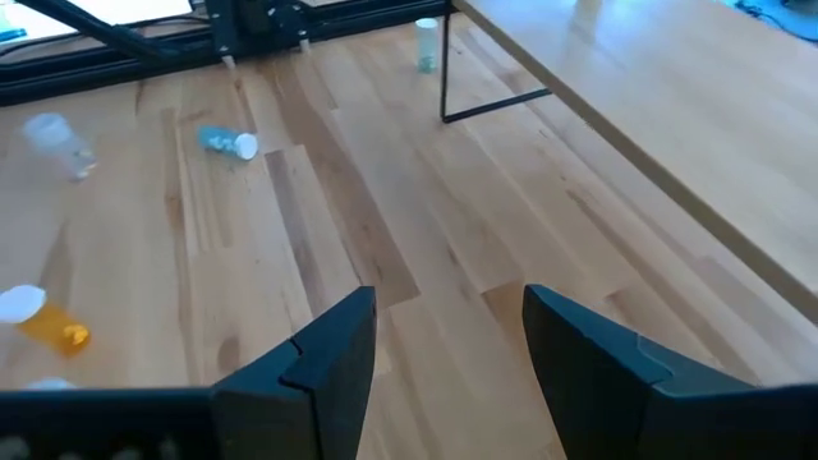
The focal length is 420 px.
Prompt: The white cap at x=23, y=298 doesn't move. Which way, right or left, does the light blue bottle at x=237, y=145 need to travel in the image to reach it?
Response: Left

Prompt: Using the orange bottle at x=38, y=317 as the anchor, which vertical direction in the image is the light blue bottle at x=237, y=145? Answer up or down.
Response: Up

Prompt: The light blue bottle at x=237, y=145 is the destination. Which way should the orange bottle at x=38, y=317 be pushed: left or right?
Response: Right

Prompt: To head to the white cap at x=23, y=298, should the light blue bottle at x=237, y=145 move down or up in the image?
Response: Down

